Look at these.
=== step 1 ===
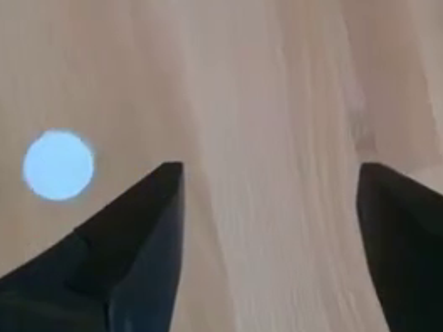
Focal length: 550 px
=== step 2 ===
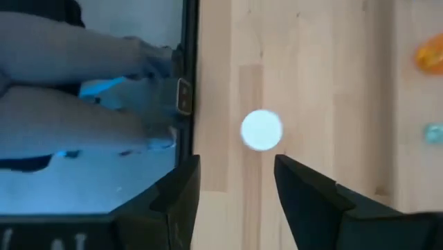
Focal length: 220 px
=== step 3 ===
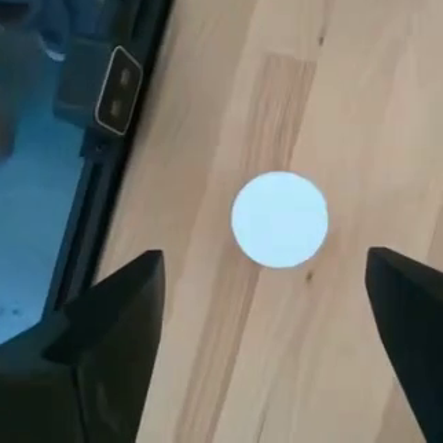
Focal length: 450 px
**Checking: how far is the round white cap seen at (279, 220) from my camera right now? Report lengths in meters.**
0.21

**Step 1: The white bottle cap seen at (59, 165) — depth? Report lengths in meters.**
0.21

